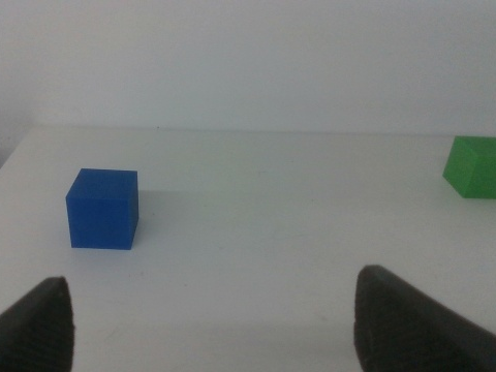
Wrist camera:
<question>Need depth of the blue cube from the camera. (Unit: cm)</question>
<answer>38.4 cm</answer>
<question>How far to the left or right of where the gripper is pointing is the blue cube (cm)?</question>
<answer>8.6 cm to the left</answer>
